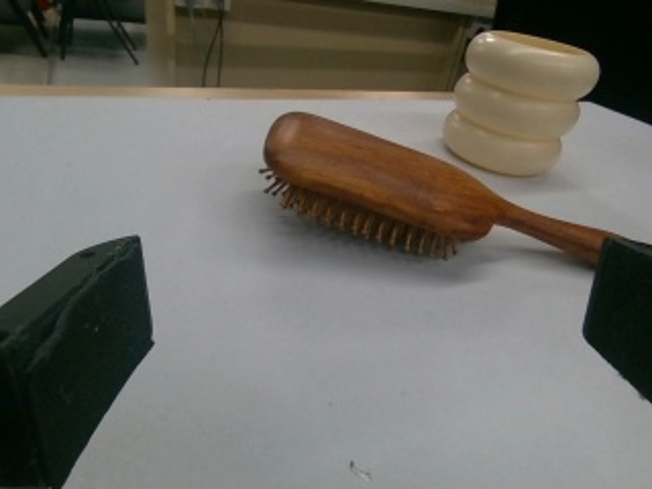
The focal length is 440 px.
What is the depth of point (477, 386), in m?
0.180
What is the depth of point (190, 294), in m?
0.197
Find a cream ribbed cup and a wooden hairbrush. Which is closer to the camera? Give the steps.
Cream ribbed cup: pixel (528, 78), depth ≈ 32.7 cm
Wooden hairbrush: pixel (375, 188), depth ≈ 22.2 cm
Comparison: 22.2 < 32.7
Closer to the camera: wooden hairbrush
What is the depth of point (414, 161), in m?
0.244
